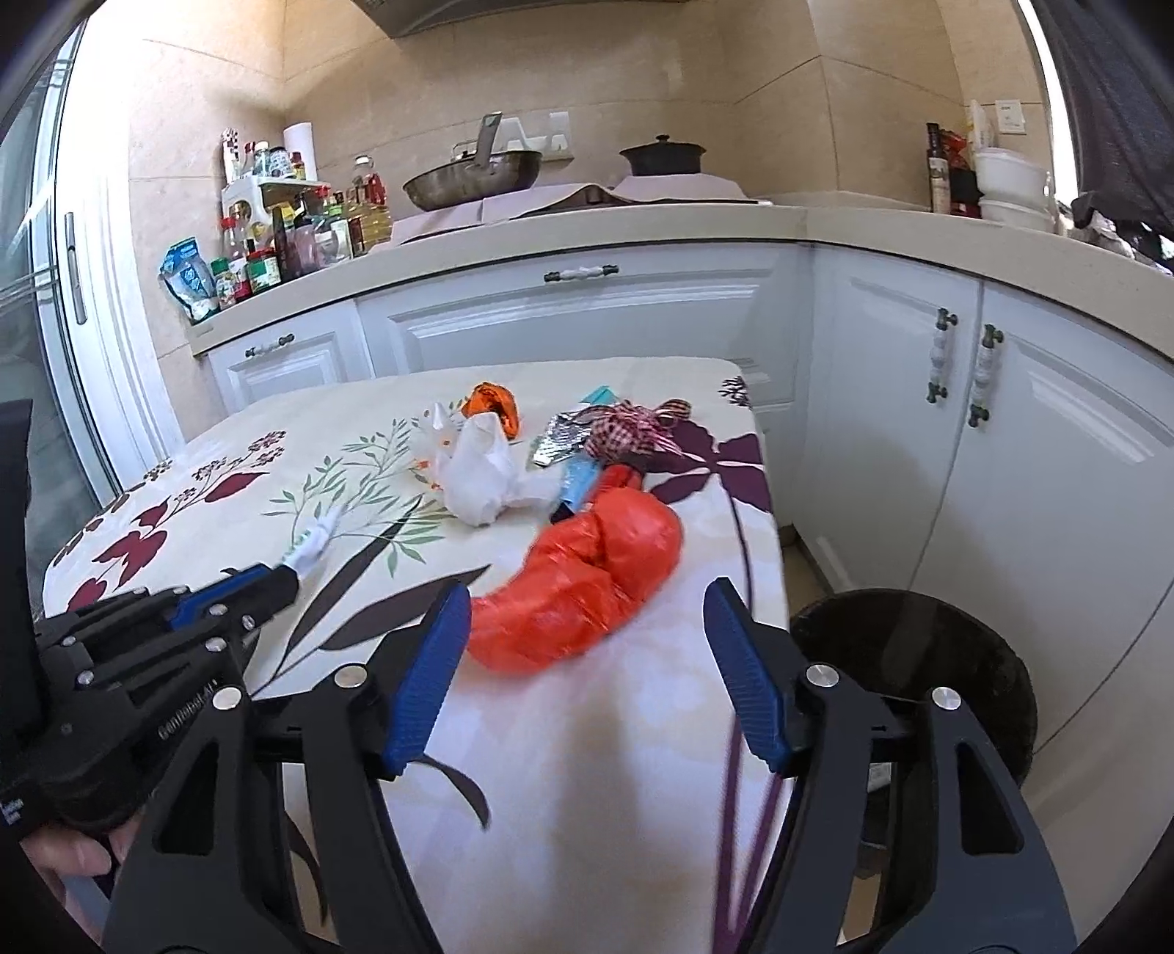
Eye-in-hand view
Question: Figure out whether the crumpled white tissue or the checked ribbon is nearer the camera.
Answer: I'd say the crumpled white tissue.

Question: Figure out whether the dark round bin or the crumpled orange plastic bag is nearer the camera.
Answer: I'd say the crumpled orange plastic bag.

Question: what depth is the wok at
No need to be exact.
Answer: That's 74cm.

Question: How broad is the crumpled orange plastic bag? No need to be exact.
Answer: 4cm, roughly.

